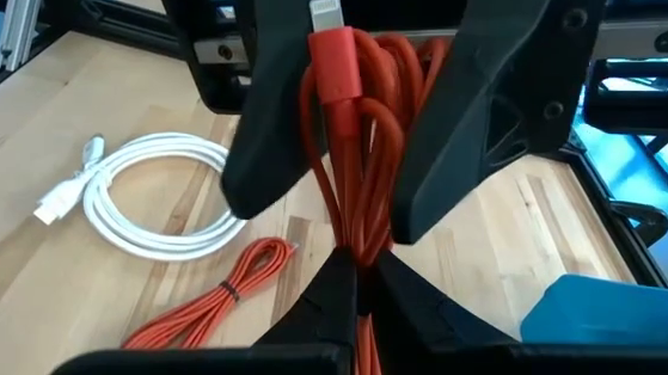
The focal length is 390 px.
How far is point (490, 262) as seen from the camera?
403mm

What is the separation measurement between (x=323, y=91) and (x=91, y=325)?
10.33 inches

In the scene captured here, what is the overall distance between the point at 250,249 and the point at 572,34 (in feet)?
0.89

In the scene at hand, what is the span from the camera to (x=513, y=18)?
0.279 feet

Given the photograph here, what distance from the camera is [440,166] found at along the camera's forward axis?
0.07 m

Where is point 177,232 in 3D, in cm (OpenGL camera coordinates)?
(-13.3, -3.8, -32.5)

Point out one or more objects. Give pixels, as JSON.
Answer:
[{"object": "bundled red USB cable", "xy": [351, 160]}]

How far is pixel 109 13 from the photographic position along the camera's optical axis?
0.50 metres

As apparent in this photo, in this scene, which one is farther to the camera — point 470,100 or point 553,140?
point 553,140

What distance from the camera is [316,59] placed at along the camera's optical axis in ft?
0.28

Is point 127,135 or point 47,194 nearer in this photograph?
point 47,194

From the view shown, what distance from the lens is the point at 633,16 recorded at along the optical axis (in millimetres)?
106

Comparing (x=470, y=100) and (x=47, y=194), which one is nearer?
(x=470, y=100)

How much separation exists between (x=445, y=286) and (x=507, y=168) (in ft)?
0.82

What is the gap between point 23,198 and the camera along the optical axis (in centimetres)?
30.7

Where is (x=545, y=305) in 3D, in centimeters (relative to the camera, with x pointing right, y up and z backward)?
(18.1, -10.1, -32.9)

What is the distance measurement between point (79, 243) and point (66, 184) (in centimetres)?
4.7

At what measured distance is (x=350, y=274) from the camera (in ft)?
0.28
